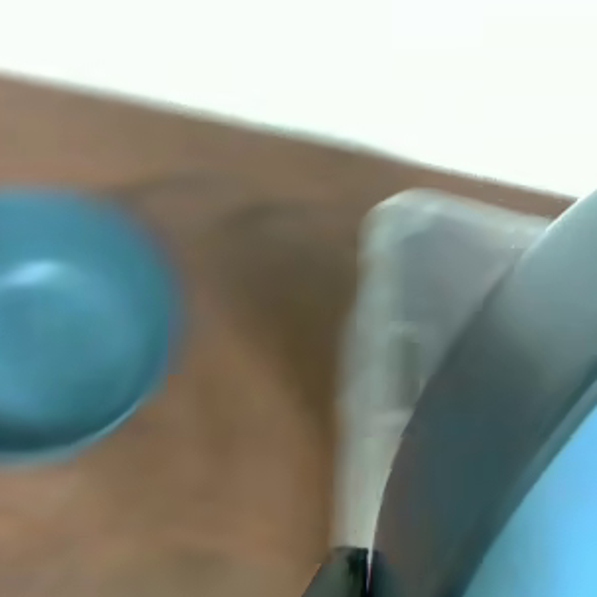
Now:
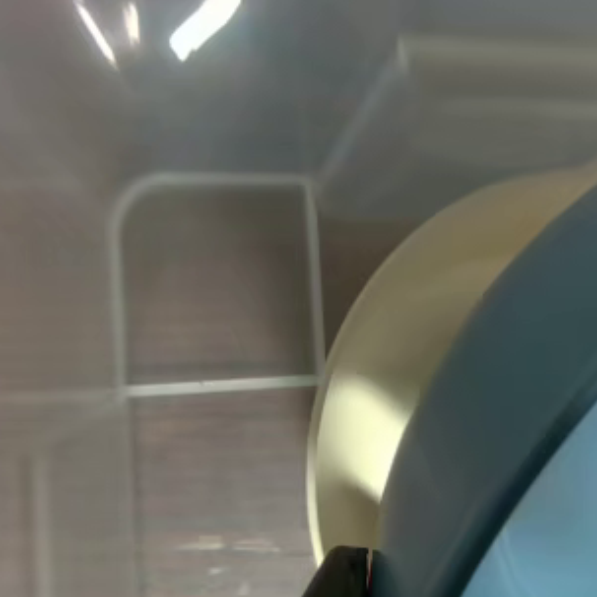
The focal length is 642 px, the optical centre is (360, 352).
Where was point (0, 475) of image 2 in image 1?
[275, 439]
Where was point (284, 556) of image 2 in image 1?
hidden
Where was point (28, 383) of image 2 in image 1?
[292, 399]
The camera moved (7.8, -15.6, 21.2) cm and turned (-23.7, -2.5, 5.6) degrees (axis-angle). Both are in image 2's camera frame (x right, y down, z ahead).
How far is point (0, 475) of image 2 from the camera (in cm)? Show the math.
In image 1: (275, 439)
Lens distortion: small
Without the rotation = (275, 439) rotated by (23.7, 2.5, -5.6) degrees = (297, 176)
Parallax in y = 176 - 475 = -299 px
Pixels from centre = 176 - 352 = -176 px
Depth = (focal length · move down - pixels from centre · move ahead) / parallax = (642 · (-15.6) - (-176) · 21.2) / (-299) = (-10015.2 - (-3731.2)) / (-299) = -6284 / (-299) = 21.0 cm
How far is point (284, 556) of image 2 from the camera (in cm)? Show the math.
In image 1: hidden, so can't triangulate
Estimated depth ≈ 22.8 cm
